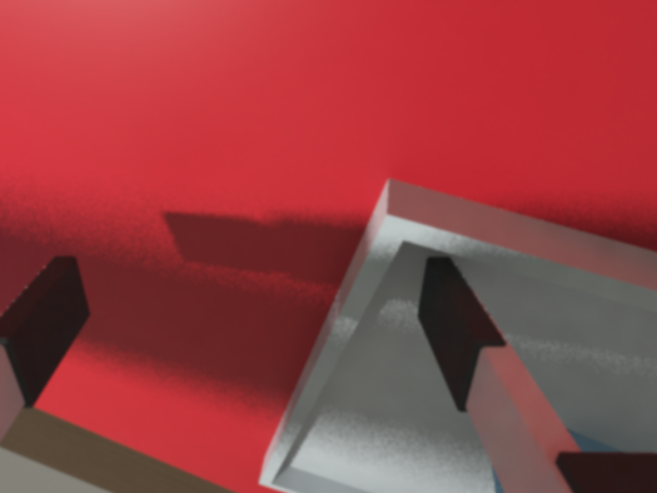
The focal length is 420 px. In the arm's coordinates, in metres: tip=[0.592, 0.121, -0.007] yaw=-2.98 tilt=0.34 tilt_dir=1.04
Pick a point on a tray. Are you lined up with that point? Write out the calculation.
Tray: pixel (399, 388)
Going straight down, the gripper lands at: (268, 237)
Error right in the image ≈ 0.057 m
Error up in the image ≈ -0.076 m
Image right, in the arm's axes = (cos(yaw), sin(yaw)) = (cos(-2.98), sin(-2.98)) = (-0.987, -0.161)
Image up, in the arm's axes = (-sin(yaw), cos(yaw)) = (0.161, -0.987)
Move = error right × image right + error up × image up = 0.057 × (-0.987, -0.161) + (-0.076) × (0.161, -0.987) = (-0.068, 0.066) m
Target = tip + move = (0.592, 0.121) + (-0.068, 0.066) = (0.524, 0.187) m
Distance to move = √((-0.068)² + 0.066²) = 0.095 m
Lined up (within 0.02 m)? 0.095 ≥ 0.02, so no
